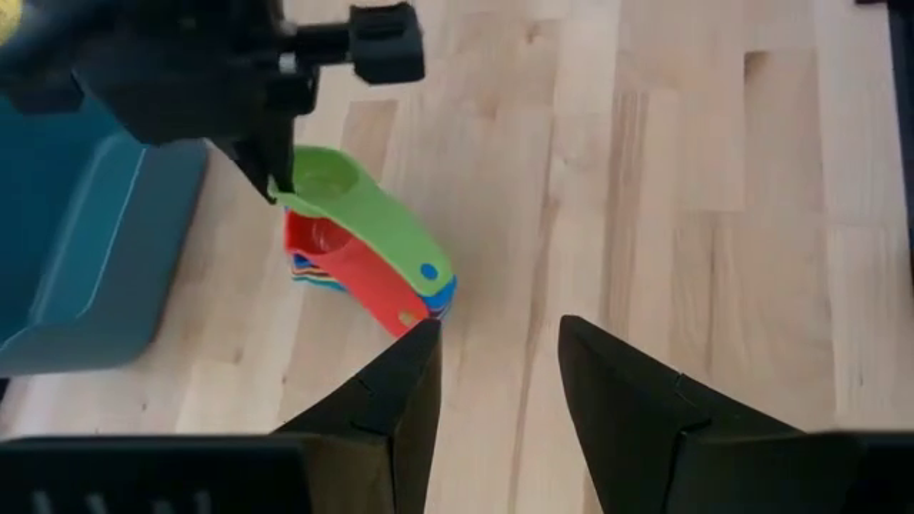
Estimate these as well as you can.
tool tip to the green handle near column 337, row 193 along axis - 0.169 meters.
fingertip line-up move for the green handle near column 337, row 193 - 0.082 meters left / 0.001 meters up.
